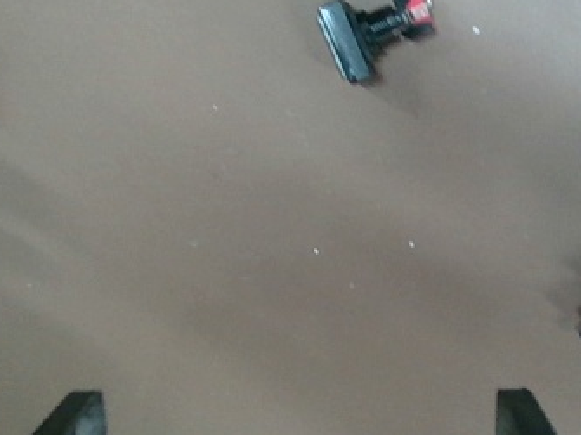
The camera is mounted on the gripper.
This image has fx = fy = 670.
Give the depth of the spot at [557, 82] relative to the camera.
15.2 inches.

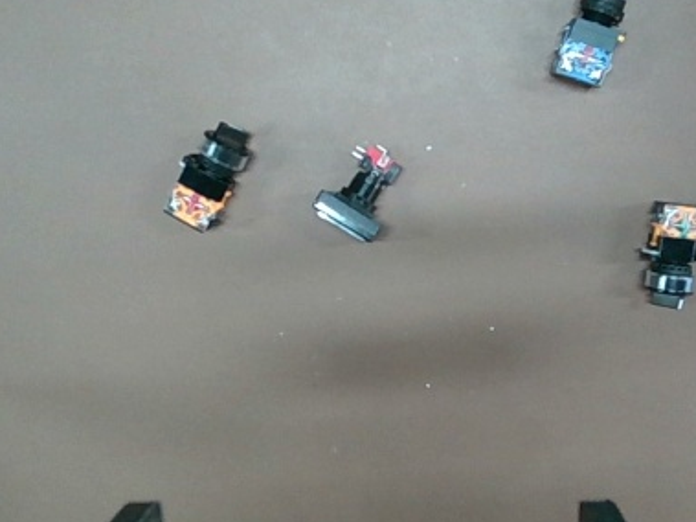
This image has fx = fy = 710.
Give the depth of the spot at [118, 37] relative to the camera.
20.9 inches.

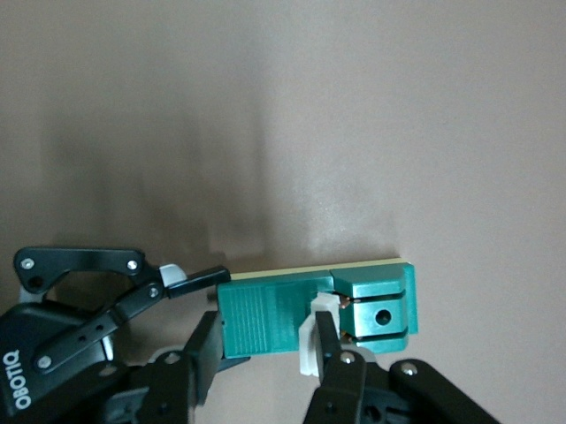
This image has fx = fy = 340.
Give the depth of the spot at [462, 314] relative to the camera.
9.3 inches.

